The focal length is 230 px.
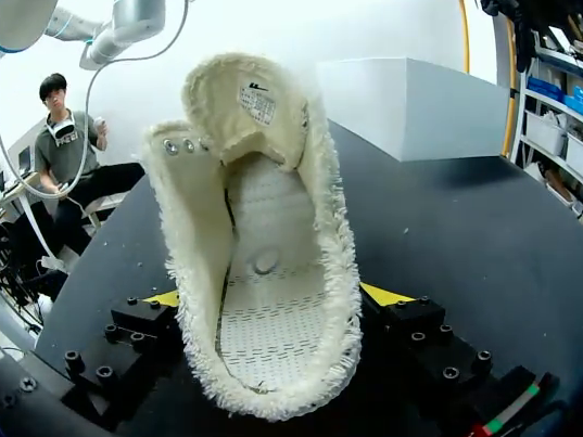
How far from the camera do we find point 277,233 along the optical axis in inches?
6.13

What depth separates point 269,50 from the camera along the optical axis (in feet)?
3.738

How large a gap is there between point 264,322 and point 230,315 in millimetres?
18

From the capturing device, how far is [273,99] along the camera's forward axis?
118mm

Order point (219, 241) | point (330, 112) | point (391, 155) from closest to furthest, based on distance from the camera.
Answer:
point (219, 241)
point (391, 155)
point (330, 112)

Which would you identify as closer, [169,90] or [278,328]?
[278,328]

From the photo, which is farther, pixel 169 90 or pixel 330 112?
pixel 169 90

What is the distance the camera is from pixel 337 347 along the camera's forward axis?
6.2cm

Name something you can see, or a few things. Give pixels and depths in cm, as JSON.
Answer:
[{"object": "shoe", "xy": [258, 265], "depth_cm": 13.7}]

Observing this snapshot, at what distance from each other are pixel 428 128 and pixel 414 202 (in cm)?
13.4

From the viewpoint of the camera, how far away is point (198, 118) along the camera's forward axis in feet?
0.400

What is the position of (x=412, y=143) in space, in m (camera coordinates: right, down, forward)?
(0.162, -0.098, 0.264)

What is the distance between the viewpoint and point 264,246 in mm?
149

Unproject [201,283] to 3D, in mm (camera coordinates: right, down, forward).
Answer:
(-39, 29, 91)

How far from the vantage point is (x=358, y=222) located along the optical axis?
0.184 m

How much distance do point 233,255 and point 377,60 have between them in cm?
31.0

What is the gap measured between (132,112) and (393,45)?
1900 mm

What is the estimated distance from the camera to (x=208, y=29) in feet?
3.258
